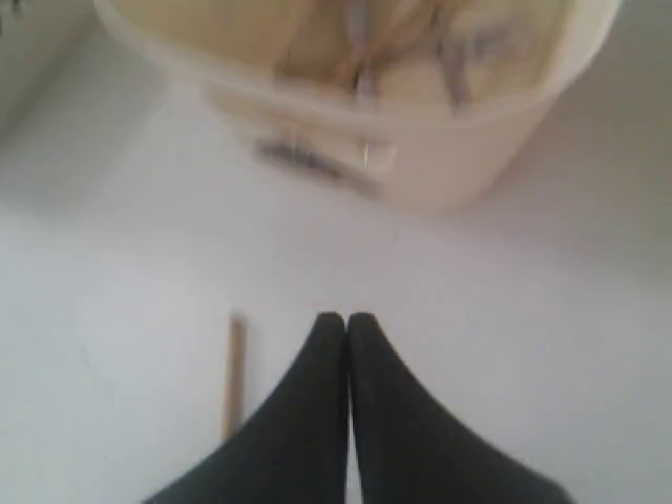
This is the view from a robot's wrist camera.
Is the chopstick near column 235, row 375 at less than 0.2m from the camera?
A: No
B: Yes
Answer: A: No
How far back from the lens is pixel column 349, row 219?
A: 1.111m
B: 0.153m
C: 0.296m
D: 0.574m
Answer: C: 0.296m
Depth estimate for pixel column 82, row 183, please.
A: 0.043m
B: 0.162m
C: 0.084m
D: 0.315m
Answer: D: 0.315m
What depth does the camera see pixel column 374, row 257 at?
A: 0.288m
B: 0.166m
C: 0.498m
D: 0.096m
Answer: A: 0.288m
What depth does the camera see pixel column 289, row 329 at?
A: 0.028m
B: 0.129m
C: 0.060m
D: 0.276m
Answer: D: 0.276m
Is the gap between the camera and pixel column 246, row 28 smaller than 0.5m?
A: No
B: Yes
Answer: B: Yes
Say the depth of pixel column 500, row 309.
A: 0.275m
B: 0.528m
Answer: A: 0.275m
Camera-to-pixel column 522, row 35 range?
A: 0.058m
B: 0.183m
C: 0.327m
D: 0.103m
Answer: C: 0.327m
